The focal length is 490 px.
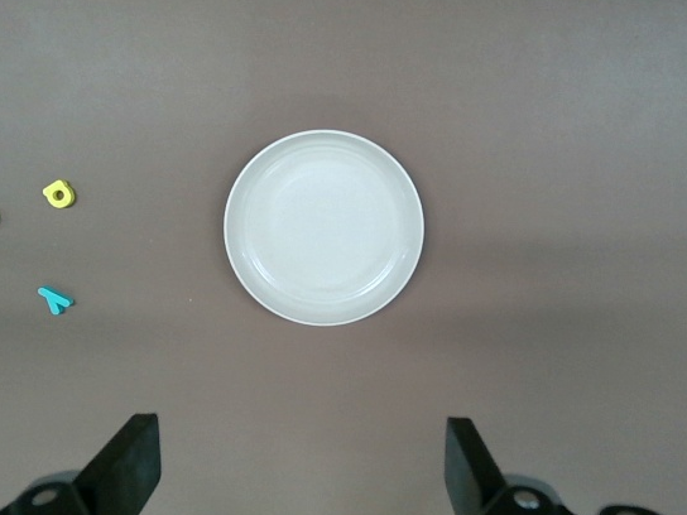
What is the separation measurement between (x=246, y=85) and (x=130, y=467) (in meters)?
0.41

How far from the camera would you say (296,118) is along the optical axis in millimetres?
482

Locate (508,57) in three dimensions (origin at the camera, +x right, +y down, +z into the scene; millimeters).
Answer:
(161, -195, 473)

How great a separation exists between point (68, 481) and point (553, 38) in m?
0.52

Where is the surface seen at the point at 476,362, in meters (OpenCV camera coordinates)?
(0.148, 0.117, 0.545)

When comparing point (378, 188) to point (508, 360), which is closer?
point (378, 188)

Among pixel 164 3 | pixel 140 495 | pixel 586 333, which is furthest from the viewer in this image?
pixel 586 333

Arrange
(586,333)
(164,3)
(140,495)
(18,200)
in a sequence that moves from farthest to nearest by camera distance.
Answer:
(586,333) > (18,200) > (164,3) > (140,495)

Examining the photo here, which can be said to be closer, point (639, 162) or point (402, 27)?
point (402, 27)

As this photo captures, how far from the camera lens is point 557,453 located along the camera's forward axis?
0.57 m

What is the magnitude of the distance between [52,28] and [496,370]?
0.57 m

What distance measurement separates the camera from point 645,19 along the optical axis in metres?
0.47

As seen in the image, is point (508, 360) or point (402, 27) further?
point (508, 360)

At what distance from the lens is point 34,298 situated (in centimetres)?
51.9

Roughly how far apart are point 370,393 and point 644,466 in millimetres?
339

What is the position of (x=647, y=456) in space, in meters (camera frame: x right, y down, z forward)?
(0.356, 0.233, 0.575)

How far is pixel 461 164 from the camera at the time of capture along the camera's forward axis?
49.5cm

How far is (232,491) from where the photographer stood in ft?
1.90

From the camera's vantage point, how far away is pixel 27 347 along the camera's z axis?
53.2 cm

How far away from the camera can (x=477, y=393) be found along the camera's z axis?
0.55 m

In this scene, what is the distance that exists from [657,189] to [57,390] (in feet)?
2.25

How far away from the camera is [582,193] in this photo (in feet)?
1.66

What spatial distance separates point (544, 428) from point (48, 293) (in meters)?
0.57
